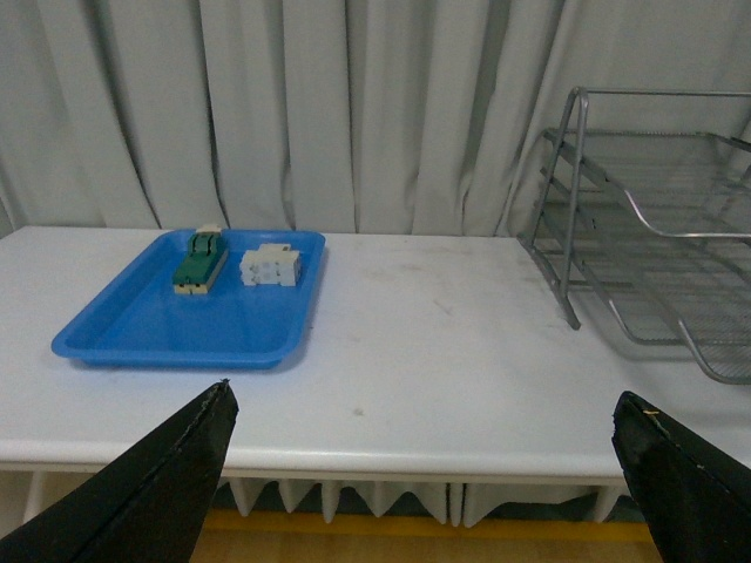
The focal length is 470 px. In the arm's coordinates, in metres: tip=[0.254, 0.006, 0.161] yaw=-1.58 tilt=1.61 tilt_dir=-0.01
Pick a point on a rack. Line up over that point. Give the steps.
Rack: pixel (648, 228)
Spot straight below the gripper: below the image
Offset right in the image ≈ 0.253 m
Offset up in the image ≈ 0.337 m
Image right, in the arm's axes = (cos(yaw), sin(yaw)) = (cos(-1.58), sin(-1.58)) = (-0.009, -1.000)
Image up, in the arm's axes = (-sin(yaw), cos(yaw)) = (1.000, -0.009)
Move = offset right · image right + offset up · image up = 0.253 · (-0.009, -1.000) + 0.337 · (1.000, -0.009) = (0.335, -0.256) m
New position = tip + move = (0.254, 0.006) + (0.335, -0.256) = (0.589, -0.250) m
Distance to move = √(0.335² + (-0.256)²) = 0.422 m
Lined up already (within 0.02 m)? 0.422 ≥ 0.02, so no
